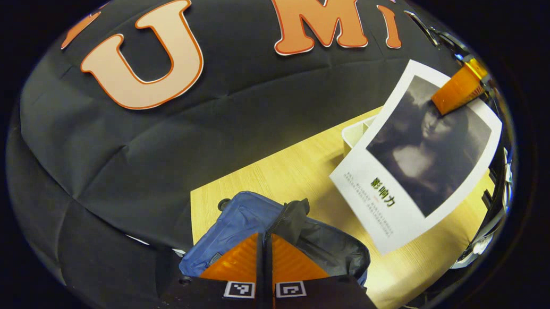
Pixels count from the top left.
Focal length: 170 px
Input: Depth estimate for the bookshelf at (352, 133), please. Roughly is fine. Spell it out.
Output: forty-two centimetres
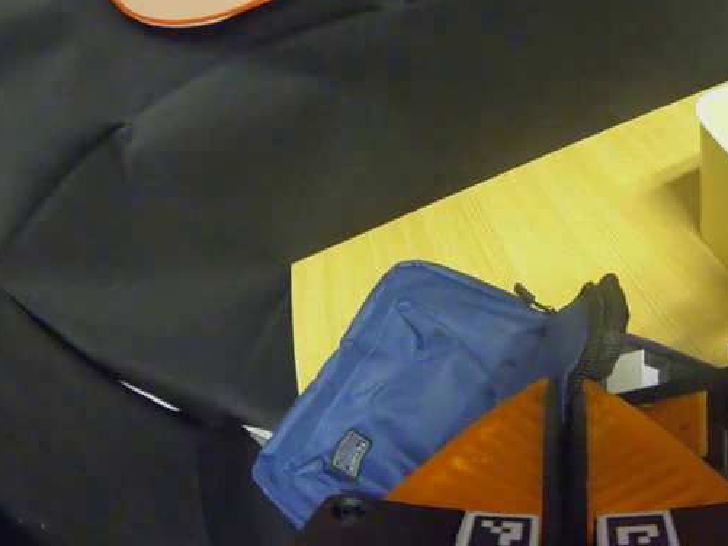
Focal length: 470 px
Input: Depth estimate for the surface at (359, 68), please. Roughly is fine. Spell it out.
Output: forty-seven centimetres
